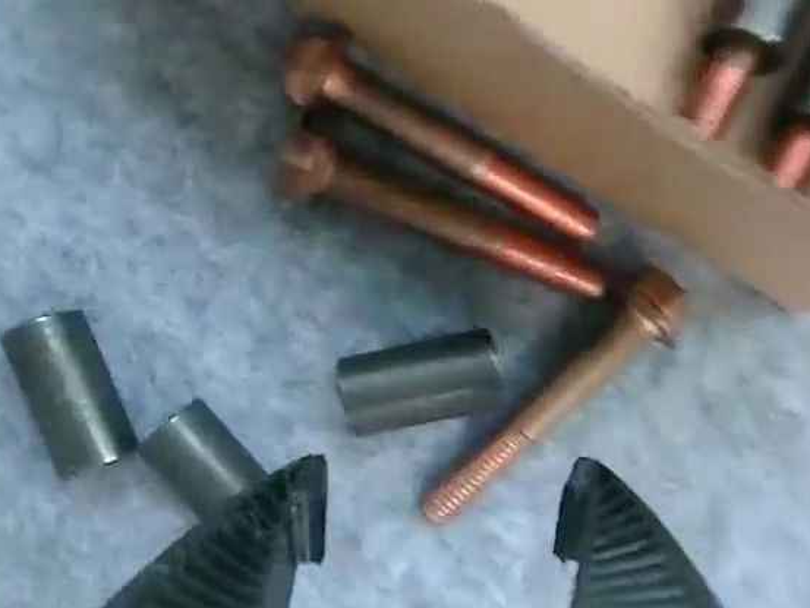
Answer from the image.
**Question:** If you measured the dark sleeve with a tape, what would you get along its longest side (cm)?
**Answer:** 3.3

**Question:** Tell me the width of the dark sleeve in the real world. Use cm.
**Answer:** 1.7

